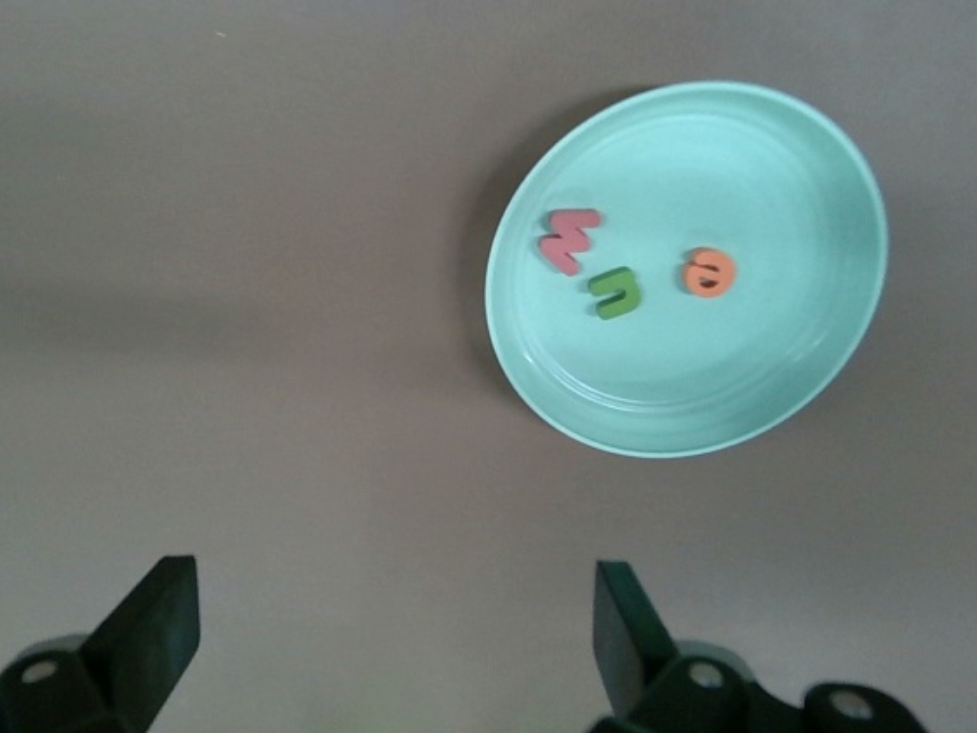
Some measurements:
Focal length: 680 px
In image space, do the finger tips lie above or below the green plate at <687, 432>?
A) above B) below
B
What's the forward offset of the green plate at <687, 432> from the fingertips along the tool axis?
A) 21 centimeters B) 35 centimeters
A
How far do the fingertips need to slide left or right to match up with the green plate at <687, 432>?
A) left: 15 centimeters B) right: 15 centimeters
B
